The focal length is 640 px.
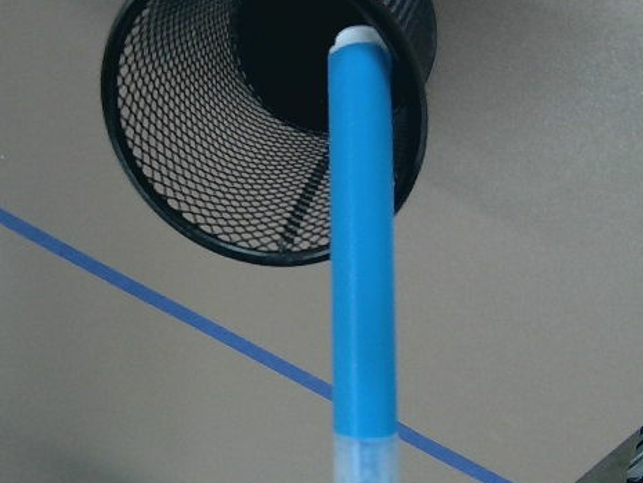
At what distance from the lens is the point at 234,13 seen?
255 millimetres

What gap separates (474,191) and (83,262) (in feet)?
0.689

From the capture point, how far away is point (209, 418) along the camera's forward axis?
0.386 m

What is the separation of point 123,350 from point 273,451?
0.352 ft

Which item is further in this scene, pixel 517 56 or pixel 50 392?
pixel 50 392

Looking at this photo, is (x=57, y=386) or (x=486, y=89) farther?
(x=57, y=386)

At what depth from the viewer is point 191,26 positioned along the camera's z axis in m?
0.219

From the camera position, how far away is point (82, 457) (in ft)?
1.418

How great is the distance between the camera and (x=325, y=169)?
251mm

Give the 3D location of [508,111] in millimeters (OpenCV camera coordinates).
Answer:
(75, -52, 256)

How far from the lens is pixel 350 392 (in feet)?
0.476

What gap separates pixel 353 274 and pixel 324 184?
100mm

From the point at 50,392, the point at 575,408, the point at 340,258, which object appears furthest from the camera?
the point at 50,392

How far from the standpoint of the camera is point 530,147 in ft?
0.860

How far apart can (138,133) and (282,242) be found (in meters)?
0.058

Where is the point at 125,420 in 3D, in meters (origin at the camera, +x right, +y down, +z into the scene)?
(-0.123, 0.112, 0.404)

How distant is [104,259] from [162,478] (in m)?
0.168

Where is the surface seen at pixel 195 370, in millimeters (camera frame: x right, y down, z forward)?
(-72, 74, 368)

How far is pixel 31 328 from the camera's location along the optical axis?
0.381 meters

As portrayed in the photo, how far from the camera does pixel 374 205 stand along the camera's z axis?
0.475 ft

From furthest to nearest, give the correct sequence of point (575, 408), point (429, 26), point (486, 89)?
point (575, 408) > point (486, 89) > point (429, 26)

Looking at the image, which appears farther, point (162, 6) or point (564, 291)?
point (564, 291)

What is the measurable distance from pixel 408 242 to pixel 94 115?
16.0 cm
